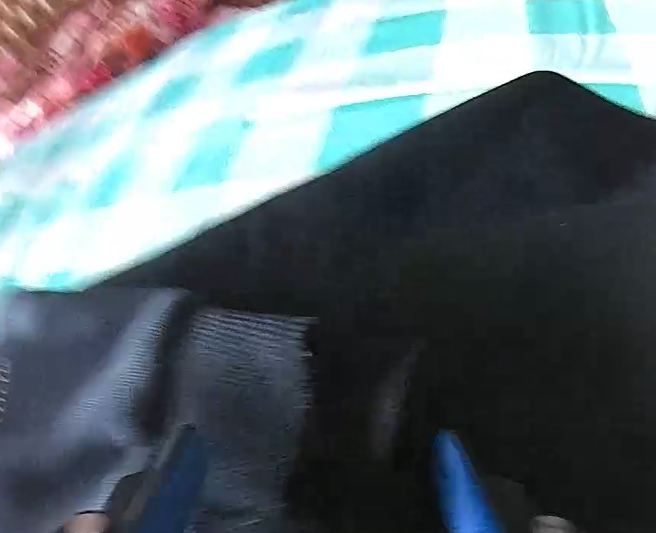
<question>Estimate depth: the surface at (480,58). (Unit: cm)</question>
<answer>25.0 cm, roughly.</answer>
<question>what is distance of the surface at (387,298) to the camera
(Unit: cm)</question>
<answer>The surface at (387,298) sits about 15.4 cm away.</answer>
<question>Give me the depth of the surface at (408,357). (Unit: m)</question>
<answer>Around 0.134 m.</answer>
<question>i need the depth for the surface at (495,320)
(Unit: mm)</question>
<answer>That's 133 mm.</answer>
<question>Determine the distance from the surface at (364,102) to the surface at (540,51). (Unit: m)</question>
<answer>It's about 0.111 m.</answer>
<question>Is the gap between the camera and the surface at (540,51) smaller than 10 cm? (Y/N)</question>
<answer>N.</answer>
